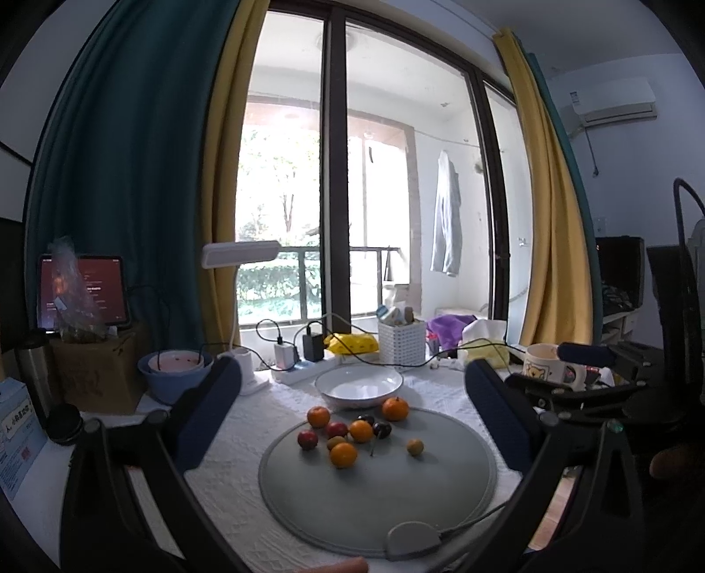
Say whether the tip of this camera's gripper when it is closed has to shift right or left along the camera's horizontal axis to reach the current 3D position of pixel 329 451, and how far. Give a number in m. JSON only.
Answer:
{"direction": "left", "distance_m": 0.028}

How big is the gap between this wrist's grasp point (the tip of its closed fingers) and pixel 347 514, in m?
0.220

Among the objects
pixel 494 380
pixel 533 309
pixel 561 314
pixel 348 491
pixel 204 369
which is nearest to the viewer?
pixel 494 380

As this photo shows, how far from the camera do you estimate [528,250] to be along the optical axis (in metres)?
1.516

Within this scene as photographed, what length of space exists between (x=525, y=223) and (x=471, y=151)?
723 millimetres

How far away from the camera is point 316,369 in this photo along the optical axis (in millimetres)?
619

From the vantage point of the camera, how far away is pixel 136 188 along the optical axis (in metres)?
0.446

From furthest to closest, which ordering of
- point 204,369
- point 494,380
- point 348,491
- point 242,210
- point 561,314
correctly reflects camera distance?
point 561,314 > point 242,210 > point 204,369 > point 348,491 > point 494,380

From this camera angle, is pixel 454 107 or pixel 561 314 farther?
pixel 454 107

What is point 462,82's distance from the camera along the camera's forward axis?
1.049m

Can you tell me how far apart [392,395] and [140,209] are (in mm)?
667

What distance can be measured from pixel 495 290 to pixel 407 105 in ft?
2.932

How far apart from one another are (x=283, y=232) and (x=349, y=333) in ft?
1.149

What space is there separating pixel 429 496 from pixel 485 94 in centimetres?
164.0

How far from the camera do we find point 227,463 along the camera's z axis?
0.912 feet

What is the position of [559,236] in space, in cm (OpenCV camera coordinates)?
(93.3, -21.6, 93.0)

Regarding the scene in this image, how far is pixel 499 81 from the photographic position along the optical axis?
3.688 feet

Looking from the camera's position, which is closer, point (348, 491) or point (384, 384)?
point (348, 491)

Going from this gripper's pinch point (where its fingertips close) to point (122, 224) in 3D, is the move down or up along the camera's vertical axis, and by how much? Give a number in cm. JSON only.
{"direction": "up", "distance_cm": 17.6}

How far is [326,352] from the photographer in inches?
27.40

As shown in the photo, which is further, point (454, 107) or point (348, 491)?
point (454, 107)

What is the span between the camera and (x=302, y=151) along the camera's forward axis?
0.747 meters

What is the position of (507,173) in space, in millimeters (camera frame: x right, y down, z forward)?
(1005, -717, 1410)

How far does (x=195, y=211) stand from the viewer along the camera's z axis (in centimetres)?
48.7

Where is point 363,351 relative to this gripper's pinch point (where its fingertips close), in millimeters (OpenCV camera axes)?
(33, 137, 562)

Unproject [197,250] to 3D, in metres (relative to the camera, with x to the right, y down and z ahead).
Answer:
(-0.325, -0.074, 0.506)

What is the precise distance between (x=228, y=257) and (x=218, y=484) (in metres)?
0.341
